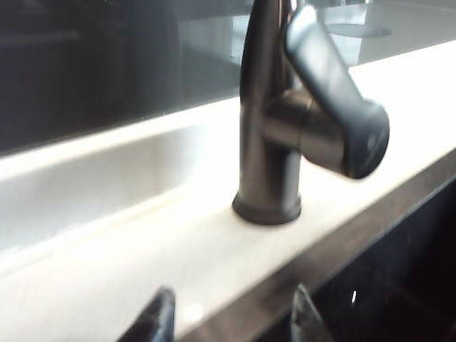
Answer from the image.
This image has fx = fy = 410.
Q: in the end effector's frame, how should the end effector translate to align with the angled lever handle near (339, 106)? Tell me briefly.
Approximately 3.8 cm right and 0.2 cm up.
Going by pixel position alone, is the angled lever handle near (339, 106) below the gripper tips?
No.
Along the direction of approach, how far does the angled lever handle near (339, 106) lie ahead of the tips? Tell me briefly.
10.5 cm or so.
